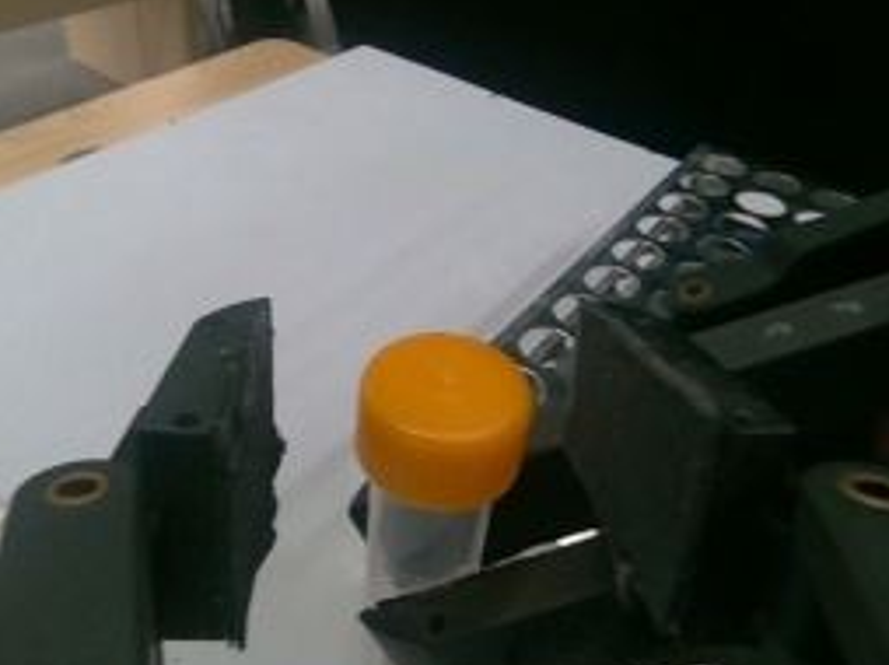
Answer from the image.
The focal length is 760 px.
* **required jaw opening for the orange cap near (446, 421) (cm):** 2
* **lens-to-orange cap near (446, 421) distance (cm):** 9
